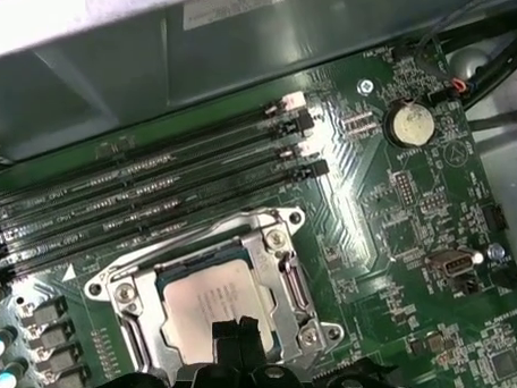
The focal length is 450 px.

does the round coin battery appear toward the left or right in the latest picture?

right

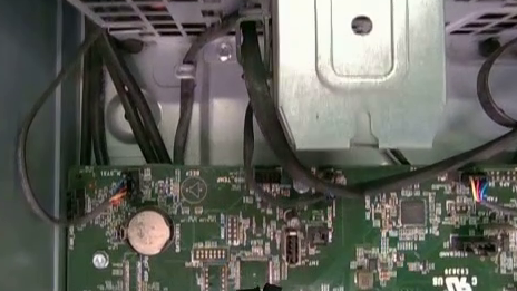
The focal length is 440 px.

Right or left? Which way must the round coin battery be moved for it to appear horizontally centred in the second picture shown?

right

